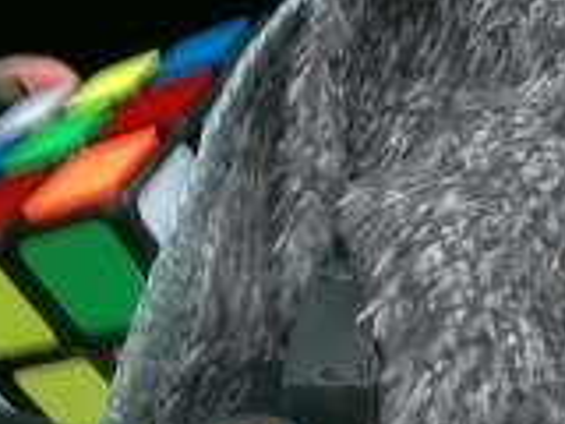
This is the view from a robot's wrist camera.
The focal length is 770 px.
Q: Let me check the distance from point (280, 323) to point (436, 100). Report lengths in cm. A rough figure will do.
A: 4 cm
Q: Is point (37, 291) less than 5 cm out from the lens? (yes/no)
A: no
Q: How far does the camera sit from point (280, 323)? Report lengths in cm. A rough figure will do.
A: 10 cm
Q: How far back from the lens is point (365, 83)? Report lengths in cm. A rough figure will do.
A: 11 cm
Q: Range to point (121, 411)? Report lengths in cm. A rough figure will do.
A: 10 cm
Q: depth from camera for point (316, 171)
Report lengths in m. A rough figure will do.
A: 0.10 m
